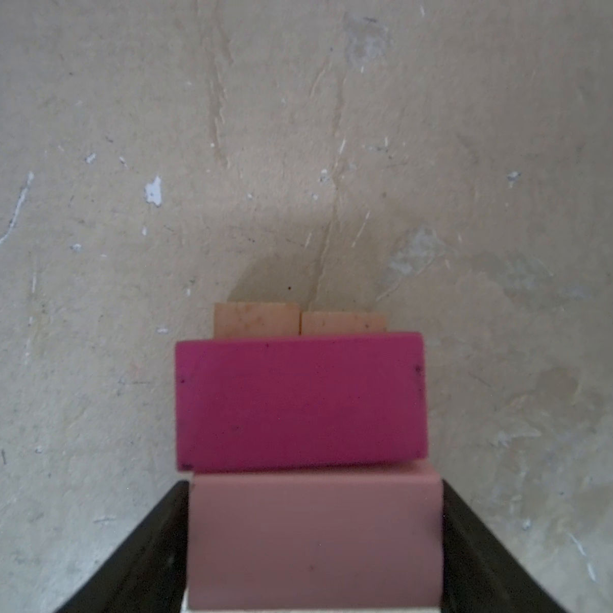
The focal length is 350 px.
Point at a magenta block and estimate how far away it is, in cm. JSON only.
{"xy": [300, 403], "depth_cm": 8.3}
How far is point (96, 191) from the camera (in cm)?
11.2
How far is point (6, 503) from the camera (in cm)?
10.7
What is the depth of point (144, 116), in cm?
11.4
